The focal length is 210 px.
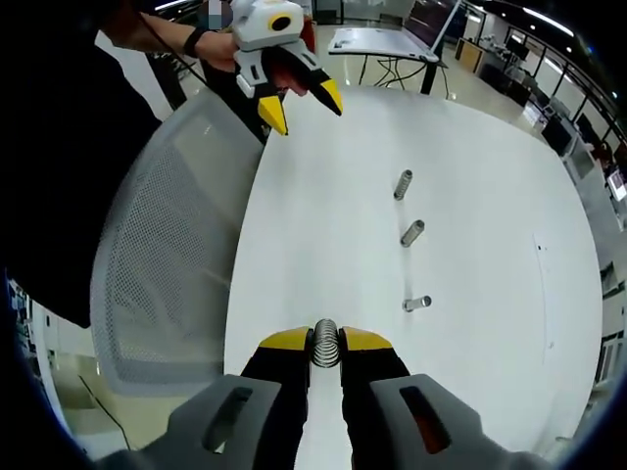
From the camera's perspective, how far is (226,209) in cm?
33.9

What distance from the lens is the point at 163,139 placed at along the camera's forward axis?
0.666ft

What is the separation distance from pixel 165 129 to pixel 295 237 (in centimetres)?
25.6

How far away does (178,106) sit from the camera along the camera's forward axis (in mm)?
1691

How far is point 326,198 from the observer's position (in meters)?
0.310

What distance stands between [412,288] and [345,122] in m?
0.344

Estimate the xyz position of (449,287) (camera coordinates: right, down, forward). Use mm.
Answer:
(179, 68, 246)

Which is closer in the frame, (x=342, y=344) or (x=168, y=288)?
(x=342, y=344)

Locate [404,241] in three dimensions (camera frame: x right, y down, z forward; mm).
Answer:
(113, 3, 268)

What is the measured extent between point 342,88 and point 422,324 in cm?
57.1

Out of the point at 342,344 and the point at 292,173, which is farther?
the point at 292,173

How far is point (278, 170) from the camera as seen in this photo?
0.338 metres

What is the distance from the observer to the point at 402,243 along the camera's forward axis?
27.5cm

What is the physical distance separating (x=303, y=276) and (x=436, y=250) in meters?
0.193

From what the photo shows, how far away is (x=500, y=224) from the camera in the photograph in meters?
0.278

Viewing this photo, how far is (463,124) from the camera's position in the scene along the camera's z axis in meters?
0.395

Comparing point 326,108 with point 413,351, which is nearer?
point 413,351
